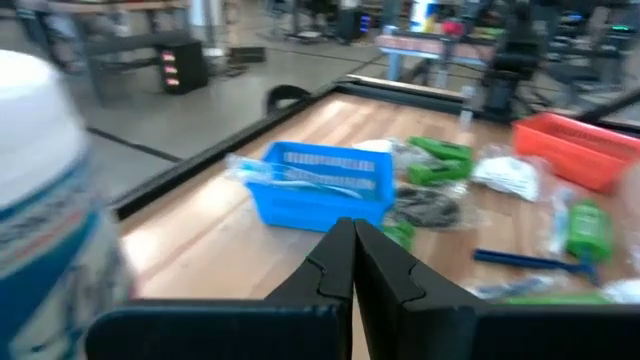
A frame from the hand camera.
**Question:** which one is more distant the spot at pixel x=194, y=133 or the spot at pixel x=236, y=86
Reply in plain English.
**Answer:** The spot at pixel x=236, y=86.

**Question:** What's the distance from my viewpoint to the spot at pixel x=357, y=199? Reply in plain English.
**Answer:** The camera is 0.33m from the spot at pixel x=357, y=199.

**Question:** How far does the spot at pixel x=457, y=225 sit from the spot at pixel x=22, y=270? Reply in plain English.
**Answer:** That's roughly 0.37m.

